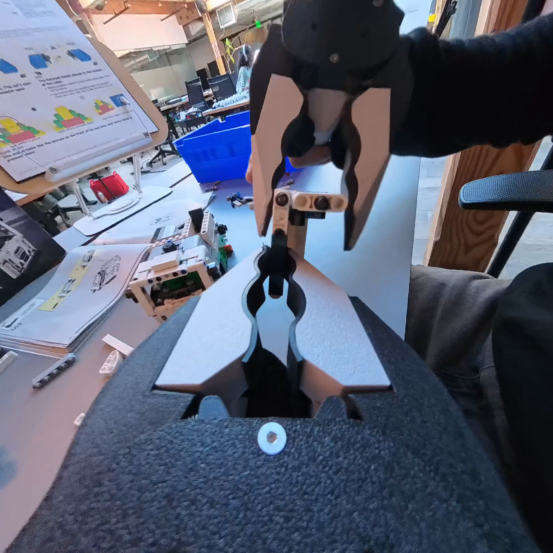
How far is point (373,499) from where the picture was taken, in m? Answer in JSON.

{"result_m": 0.042}

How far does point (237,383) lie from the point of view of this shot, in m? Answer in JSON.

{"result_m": 0.069}

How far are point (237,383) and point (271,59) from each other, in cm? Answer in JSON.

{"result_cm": 18.8}

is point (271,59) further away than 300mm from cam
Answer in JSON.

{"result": false}

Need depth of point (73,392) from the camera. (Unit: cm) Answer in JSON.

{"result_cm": 21.7}

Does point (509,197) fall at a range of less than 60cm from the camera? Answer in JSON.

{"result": true}

